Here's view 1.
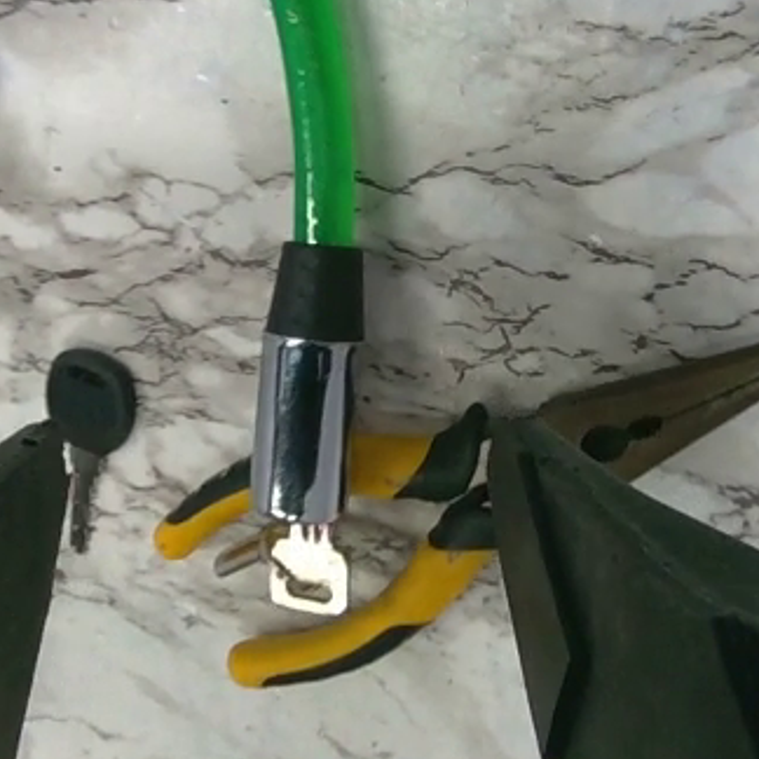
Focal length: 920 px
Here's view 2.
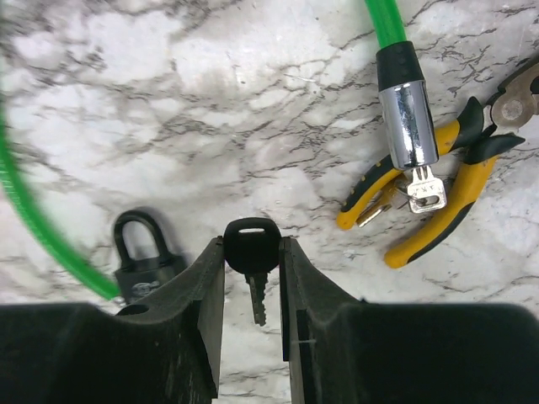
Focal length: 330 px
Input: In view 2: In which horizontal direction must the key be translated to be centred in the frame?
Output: Left
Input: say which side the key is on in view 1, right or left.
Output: Left
